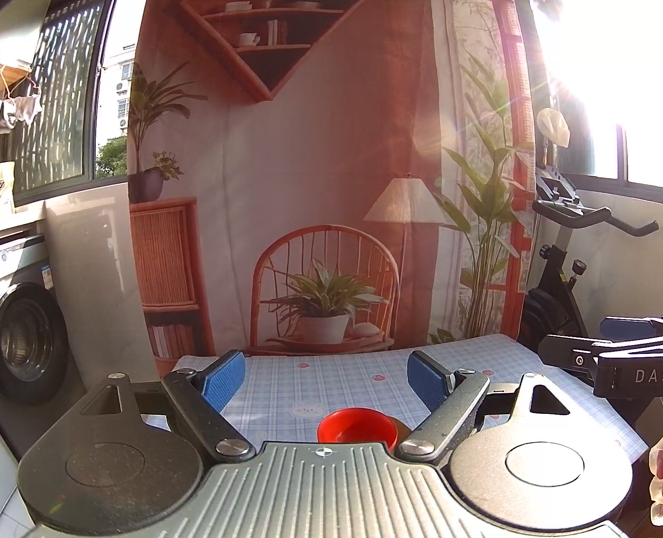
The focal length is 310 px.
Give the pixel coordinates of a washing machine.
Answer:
[24, 331]

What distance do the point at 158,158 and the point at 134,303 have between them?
664 millimetres

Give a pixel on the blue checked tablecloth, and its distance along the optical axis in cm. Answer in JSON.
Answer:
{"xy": [352, 374], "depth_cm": 65.1}

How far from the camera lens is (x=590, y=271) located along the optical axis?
831 millimetres

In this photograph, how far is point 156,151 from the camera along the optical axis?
0.63 metres

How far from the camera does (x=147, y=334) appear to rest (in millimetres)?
1070

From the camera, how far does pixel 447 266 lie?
0.83 meters

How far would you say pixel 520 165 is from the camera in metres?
0.78

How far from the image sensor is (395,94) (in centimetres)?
68.0

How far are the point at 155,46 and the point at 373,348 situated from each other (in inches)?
40.16

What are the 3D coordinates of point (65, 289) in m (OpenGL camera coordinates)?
(-1.107, -0.076, -0.949)

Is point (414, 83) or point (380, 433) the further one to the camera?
point (414, 83)

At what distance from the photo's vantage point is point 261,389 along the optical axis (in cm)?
58.9

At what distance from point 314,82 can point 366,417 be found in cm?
70.4

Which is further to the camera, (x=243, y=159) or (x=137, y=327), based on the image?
(x=137, y=327)

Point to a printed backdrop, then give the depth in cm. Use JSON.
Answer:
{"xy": [330, 185], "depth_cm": 72.0}

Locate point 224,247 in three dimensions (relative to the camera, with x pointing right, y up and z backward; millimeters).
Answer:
(-254, 53, -718)

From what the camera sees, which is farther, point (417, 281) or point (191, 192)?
point (417, 281)

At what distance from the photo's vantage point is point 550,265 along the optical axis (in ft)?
2.89

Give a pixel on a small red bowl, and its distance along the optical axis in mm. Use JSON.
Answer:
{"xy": [357, 424], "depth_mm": 429}

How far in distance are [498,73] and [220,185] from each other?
844 mm
